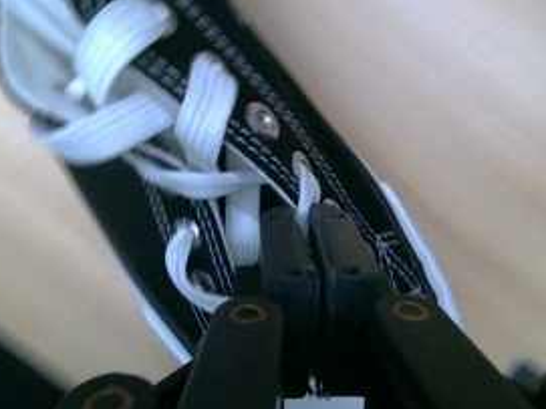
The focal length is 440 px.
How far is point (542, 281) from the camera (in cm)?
18.2
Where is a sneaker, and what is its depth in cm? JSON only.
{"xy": [186, 131], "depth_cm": 11.7}
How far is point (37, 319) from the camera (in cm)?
17.3
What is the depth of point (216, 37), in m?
0.13
